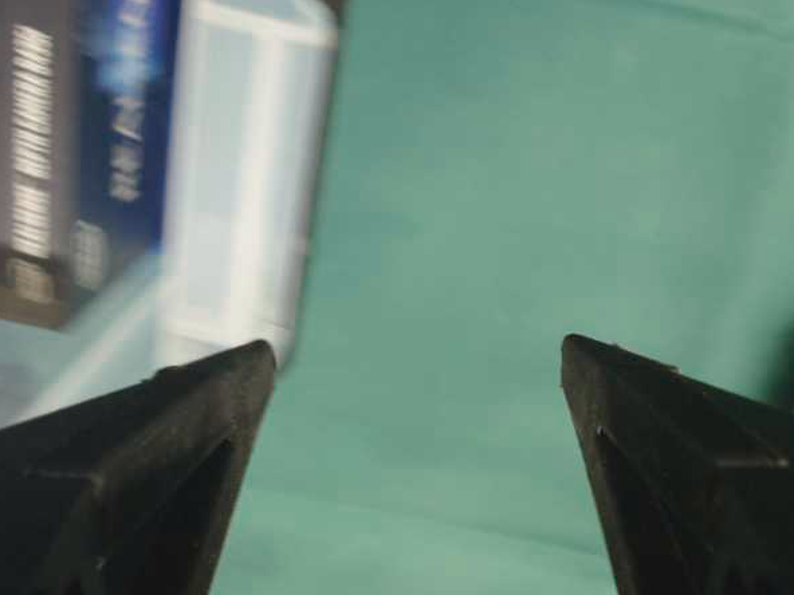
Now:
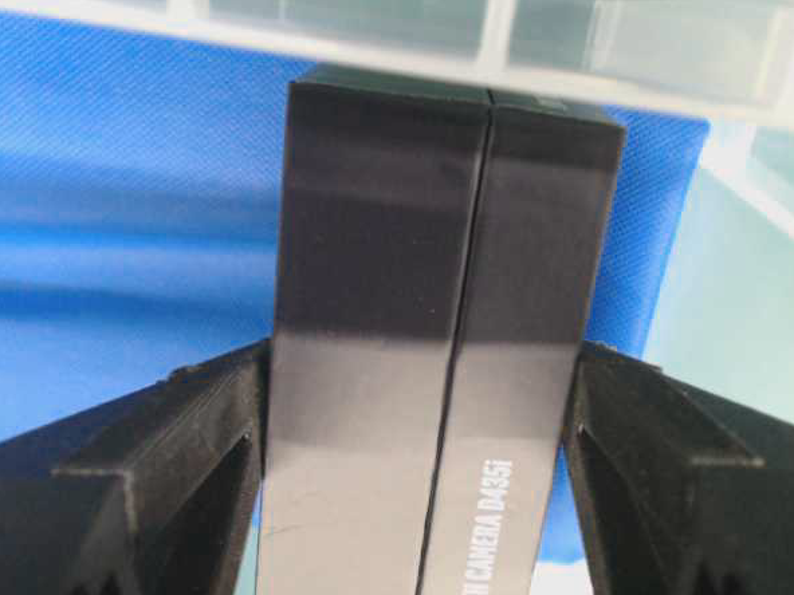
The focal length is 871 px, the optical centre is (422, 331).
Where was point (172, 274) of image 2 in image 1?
out of view
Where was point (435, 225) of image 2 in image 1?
out of view
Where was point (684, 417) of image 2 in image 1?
on the gripper
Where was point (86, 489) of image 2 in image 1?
on the gripper
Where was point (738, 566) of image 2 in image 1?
on the gripper
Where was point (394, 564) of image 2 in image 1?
out of view
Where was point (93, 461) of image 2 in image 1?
on the gripper
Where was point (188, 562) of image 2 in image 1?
on the gripper
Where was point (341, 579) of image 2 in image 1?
out of view
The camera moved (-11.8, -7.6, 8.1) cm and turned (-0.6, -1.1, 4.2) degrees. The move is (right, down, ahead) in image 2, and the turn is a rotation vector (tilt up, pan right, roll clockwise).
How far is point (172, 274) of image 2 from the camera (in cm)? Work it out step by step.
Same point in image 1: out of view, so can't triangulate
Depth by eye ~ 22.9 cm
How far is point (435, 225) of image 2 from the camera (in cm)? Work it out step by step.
Same point in image 1: out of view, so can't triangulate
Depth by eye ~ 13.2 cm
